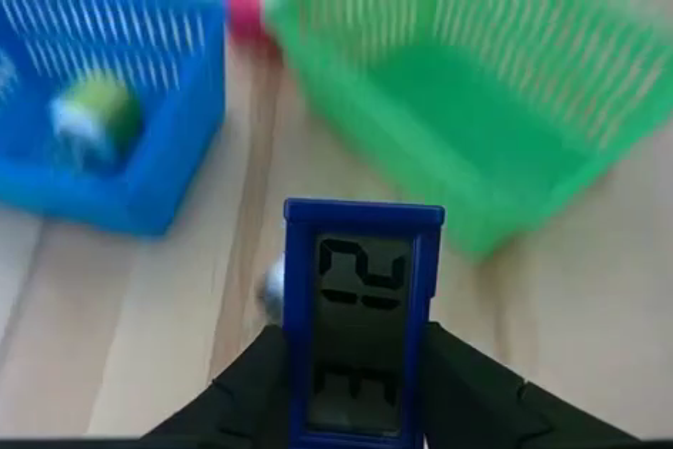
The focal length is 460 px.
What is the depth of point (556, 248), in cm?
19.8
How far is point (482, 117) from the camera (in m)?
0.23
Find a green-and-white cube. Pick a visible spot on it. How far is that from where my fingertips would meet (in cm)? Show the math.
Where the fingertips would meet: at (357, 341), depth ≈ 11.0 cm
Green-and-white cube: at (94, 116), depth ≈ 21.1 cm
Forward = object depth - fingertip depth = 21.1 - 11.0 = 10.1 cm
Right of the fingertips ≈ -11.1 cm
Down from the fingertips ≈ -8.6 cm
Total distance = √(forward² + right² + down²) = √(10.1² + (-11.1)² + (-8.6)²) = 17.3 cm
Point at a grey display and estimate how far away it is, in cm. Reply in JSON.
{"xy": [362, 349], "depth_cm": 9.5}
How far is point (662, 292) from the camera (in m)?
0.19
